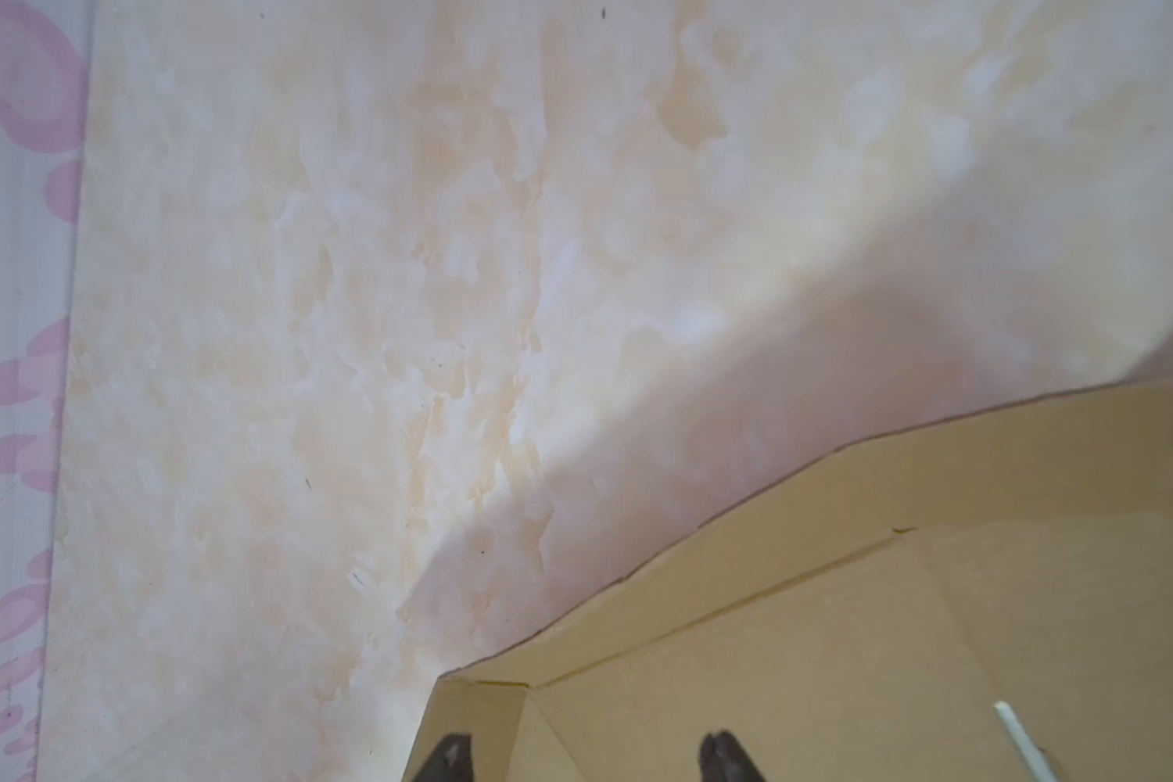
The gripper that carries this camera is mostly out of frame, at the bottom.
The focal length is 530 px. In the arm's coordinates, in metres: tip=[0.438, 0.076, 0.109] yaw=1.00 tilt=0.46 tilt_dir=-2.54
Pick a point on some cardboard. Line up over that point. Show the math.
Cardboard: pixel (996, 555)
Going straight down, the gripper lands at: (695, 542)
Offset right in the image ≈ 0.083 m
Offset up in the image ≈ 0.010 m (as if seen from straight overhead; perspective puts the point's pixel below the landing spot)
Image right, in the arm's axes = (cos(yaw), sin(yaw)) = (cos(1.00), sin(1.00)) = (0.540, 0.841)
Image up, in the arm's axes = (-sin(yaw), cos(yaw)) = (-0.841, 0.540)
Move = offset right * image right + offset up * image up = 0.083 * (0.540, 0.841) + 0.010 * (-0.841, 0.540) = (0.036, 0.075) m
Goal = tip + move = (0.438, 0.076) + (0.036, 0.075) = (0.474, 0.151) m
Length of the move = sqrt(0.036^2 + 0.075^2) = 0.083 m
Lined up before the move (within 0.02 m)? 0.083 >= 0.02, so no
